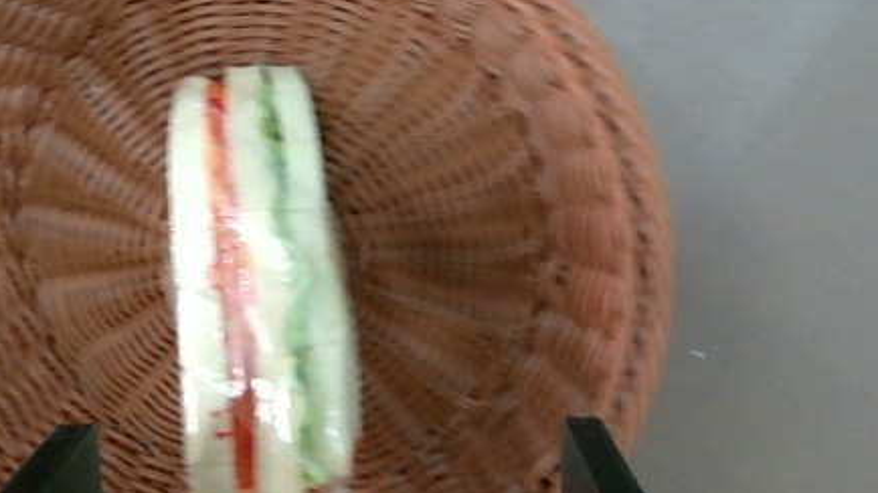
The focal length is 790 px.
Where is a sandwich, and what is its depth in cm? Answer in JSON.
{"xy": [261, 293], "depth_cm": 24.1}
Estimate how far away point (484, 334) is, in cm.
31.5
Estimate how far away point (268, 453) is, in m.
0.218
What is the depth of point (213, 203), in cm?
25.9
